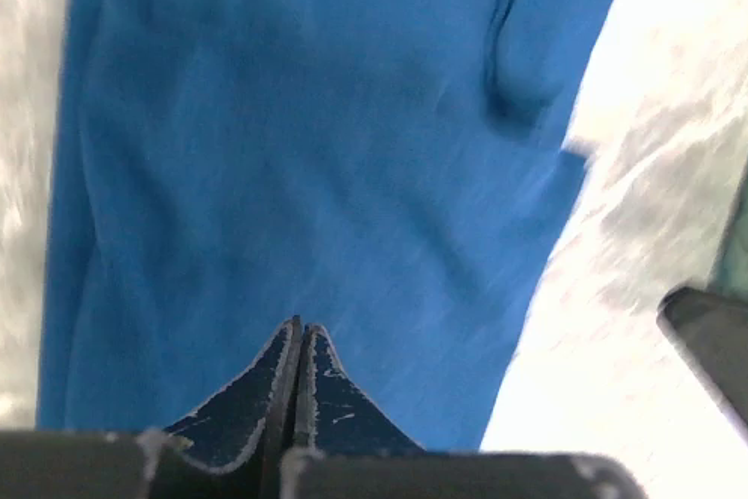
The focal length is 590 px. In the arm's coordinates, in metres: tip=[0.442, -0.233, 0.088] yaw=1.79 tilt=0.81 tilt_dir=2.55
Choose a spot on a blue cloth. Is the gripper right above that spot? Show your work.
Blue cloth: at (318, 92)
Going straight down, the gripper lands at: (197, 265)
Gap right in the picture ≈ 0.045 m
Gap up in the picture ≈ 0.055 m
Picture right, in the arm's axes = (cos(yaw), sin(yaw)) = (cos(1.79), sin(1.79)) = (-0.217, 0.976)
Picture up, in the arm's axes = (-sin(yaw), cos(yaw)) = (-0.976, -0.217)
Move = gap right * picture right + gap up * picture up = 0.045 * (-0.217, 0.976) + 0.055 * (-0.976, -0.217) = (-0.063, 0.032) m
Target = tip + move = (0.442, -0.233) + (-0.063, 0.032) = (0.379, -0.201) m
Distance to move = sqrt((-0.063)^2 + 0.032^2) = 0.071 m
Lined up (within 0.02 m)? 0.071 >= 0.02, so no
